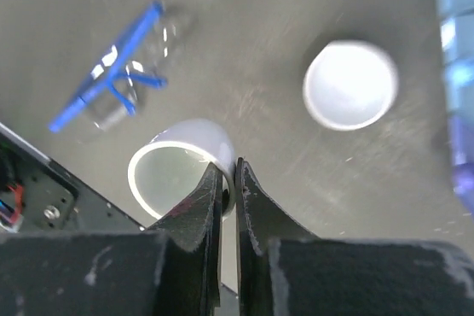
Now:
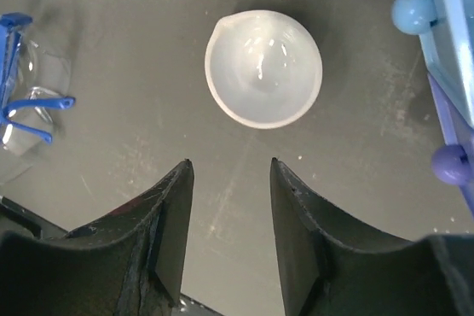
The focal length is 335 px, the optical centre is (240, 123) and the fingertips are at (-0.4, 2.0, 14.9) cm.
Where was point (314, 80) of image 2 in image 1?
[382, 104]
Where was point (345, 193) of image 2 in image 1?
[377, 192]
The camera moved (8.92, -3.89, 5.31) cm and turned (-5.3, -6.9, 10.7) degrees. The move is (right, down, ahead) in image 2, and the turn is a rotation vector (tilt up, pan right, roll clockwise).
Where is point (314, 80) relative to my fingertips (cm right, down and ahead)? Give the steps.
Same point in image 1: (382, 104)
Lens distortion: small
Without the rotation = (382, 104) rotated by (5.3, 6.9, -10.7) degrees = (425, 39)
Parallax in x = 425 - 314 = 111 px
Pixels from centre = 425 - 240 = 185 px
Depth = (focal length * move right - pixels from centre * move ahead) / parallax = (335 * 8.92 - 185 * 5.31) / 111 = (2988.2 - 982.35) / 111 = 2005.85 / 111 = 18.1 cm
Right of the camera = (x - centre x) * depth / focal length = (314 - 240) * 18.1 / 335 = 4.0 cm
Down from the camera = (y - centre y) * depth / focal length = (80 - 123) * 18.1 / 335 = -2.3 cm
Offset = (right, down, depth) - fingertips = (4.0, -2.3, 18.1) - (-0.4, 2.0, 14.9) = (4.4, -4.3, 3.2) cm
Between the fingers? no
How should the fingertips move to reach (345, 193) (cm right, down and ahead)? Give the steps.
Same point in image 1: (377, 192)
Lens distortion: small
Without the rotation = (377, 192) rotated by (5.3, 6.9, -10.7) degrees = (433, 132)
Parallax in x = 433 - 345 = 88 px
Pixels from centre = 433 - 240 = 193 px
Depth = (focal length * move right - pixels from centre * move ahead) / parallax = (335 * 8.92 - 193 * 5.31) / 88 = (2988.2 - 1024.83) / 88 = 1963.37 / 88 = 22.3 cm
Right of the camera = (x - centre x) * depth / focal length = (345 - 240) * 22.3 / 335 = 7.0 cm
Down from the camera = (y - centre y) * depth / focal length = (193 - 123) * 22.3 / 335 = 4.7 cm
Offset = (right, down, depth) - fingertips = (7.0, 4.7, 22.3) - (-0.4, 2.0, 14.9) = (7.4, 2.7, 7.4) cm
Between the fingers? no
